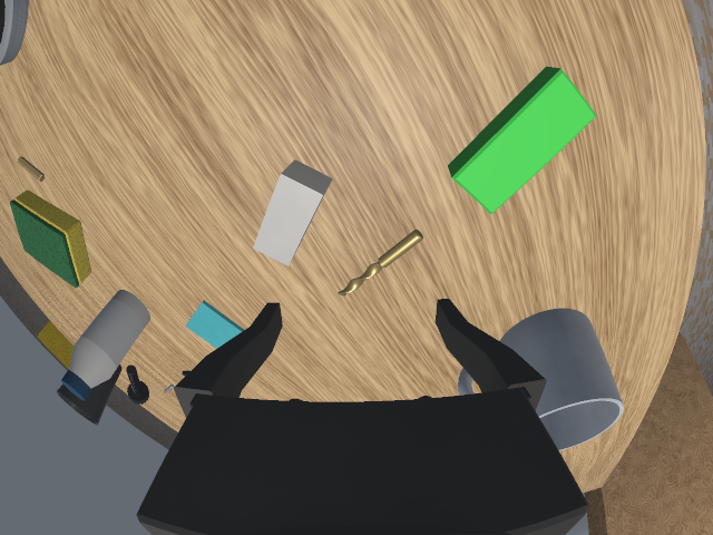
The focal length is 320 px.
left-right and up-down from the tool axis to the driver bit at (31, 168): Left 12.8 in; up 4.0 in.
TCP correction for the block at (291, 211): Left 1.4 in; up 1.8 in.
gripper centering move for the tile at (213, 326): Left 5.2 in; down 2.7 in.
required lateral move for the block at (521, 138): Right.
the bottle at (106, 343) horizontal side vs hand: Left.
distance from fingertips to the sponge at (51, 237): 11.9 in.
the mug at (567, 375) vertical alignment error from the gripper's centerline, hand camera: Down 1.7 in.
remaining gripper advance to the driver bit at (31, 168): 3.0 in.
